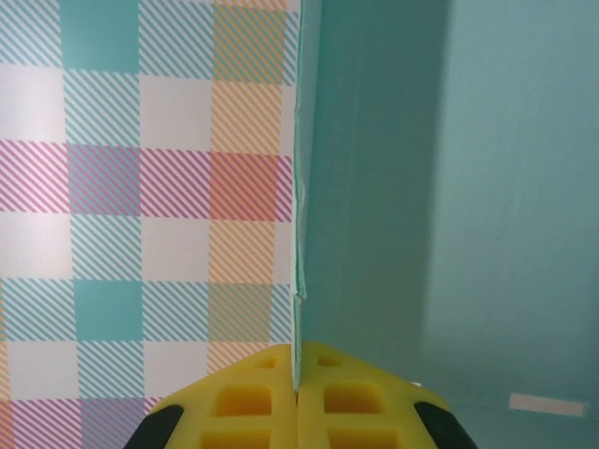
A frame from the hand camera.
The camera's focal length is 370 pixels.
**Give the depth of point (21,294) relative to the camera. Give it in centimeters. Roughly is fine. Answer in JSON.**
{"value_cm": 48}

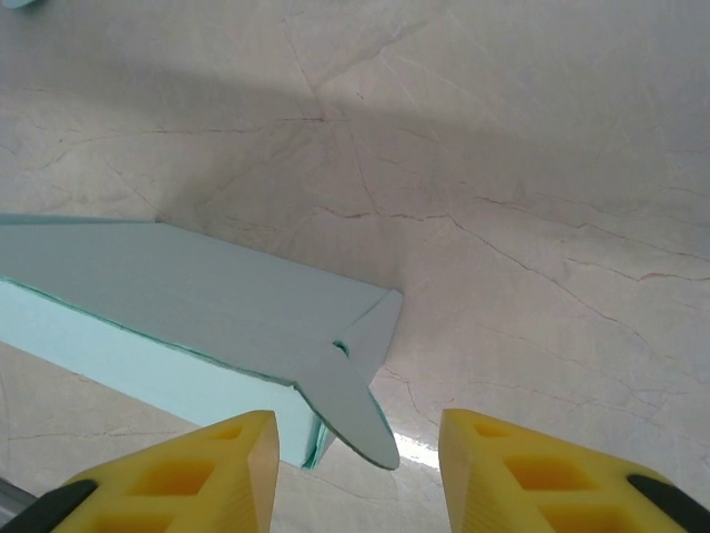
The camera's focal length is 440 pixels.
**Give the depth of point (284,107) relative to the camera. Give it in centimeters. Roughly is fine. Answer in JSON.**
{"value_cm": 23}

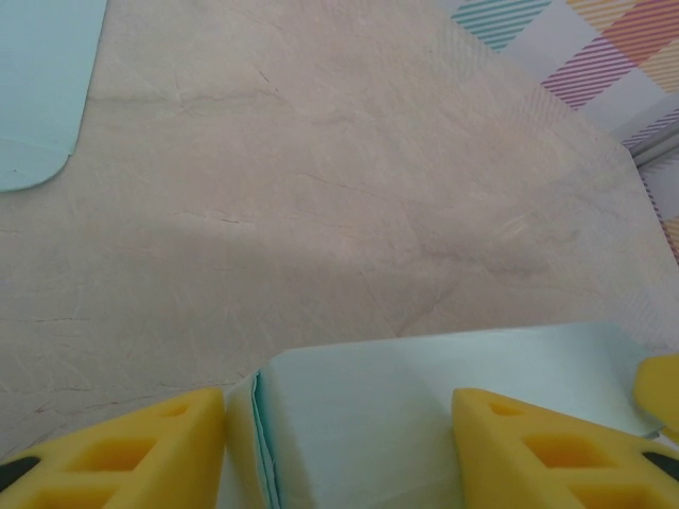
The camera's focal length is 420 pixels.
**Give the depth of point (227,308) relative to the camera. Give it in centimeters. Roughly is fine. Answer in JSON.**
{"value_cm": 19}

